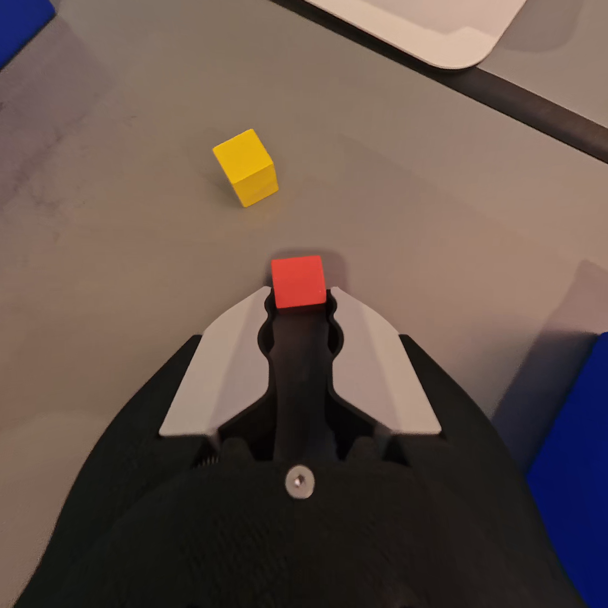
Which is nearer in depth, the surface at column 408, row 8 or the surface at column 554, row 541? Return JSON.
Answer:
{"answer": "surface at column 554, row 541"}
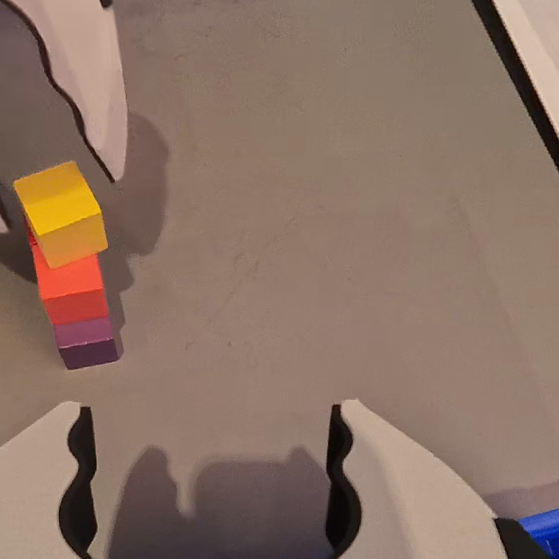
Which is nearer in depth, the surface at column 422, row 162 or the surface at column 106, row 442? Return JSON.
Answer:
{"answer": "surface at column 106, row 442"}
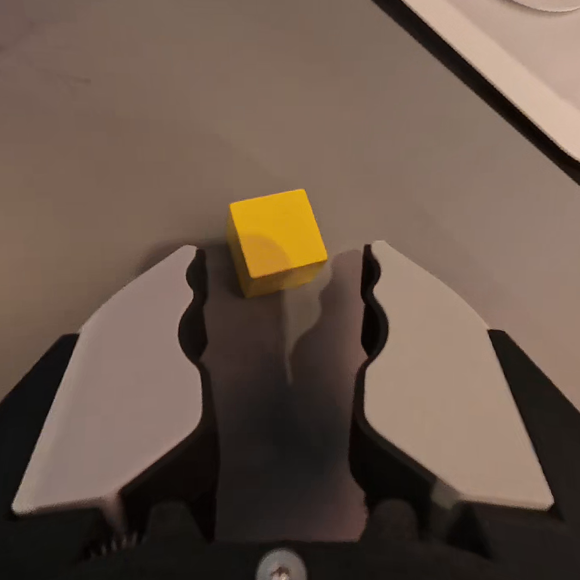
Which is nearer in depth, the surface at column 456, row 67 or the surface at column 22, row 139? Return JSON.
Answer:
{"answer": "surface at column 22, row 139"}
